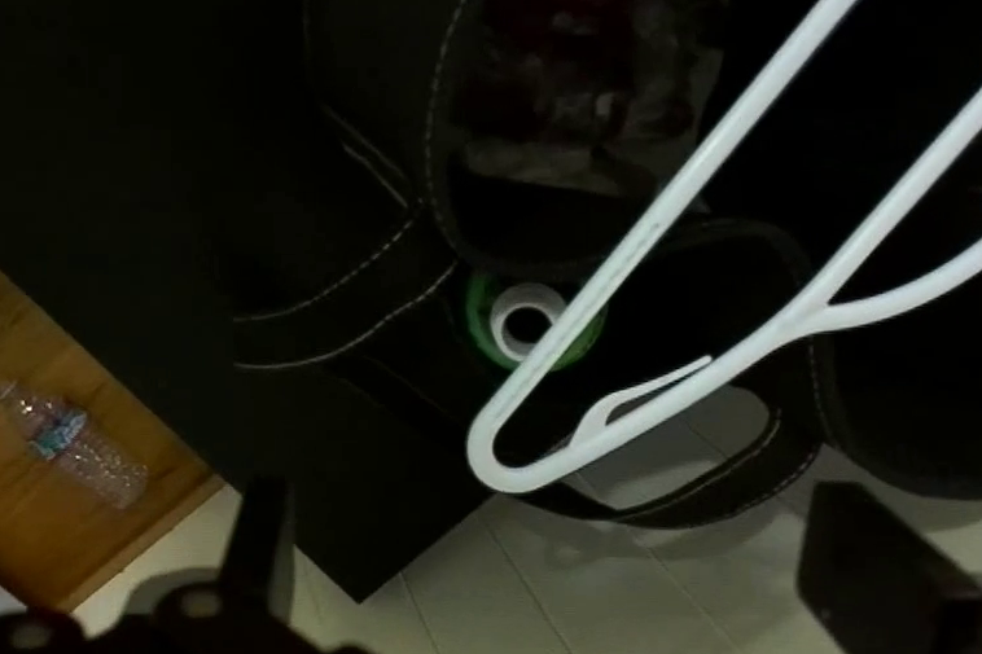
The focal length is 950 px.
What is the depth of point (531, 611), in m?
0.679
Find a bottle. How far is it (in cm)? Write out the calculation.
Pixel: (49, 420)
Opposite edges: (0, 391), (144, 489)
Size in the image = sqrt((144 - 0)^2 + (489 - 391)^2) = 174 px
Real size: about 20.5 cm
Depth = focal length * real size / size in the image = 950 * 20.5 / 174 = 111.9 cm
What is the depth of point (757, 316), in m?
0.413
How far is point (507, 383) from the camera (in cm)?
36.7
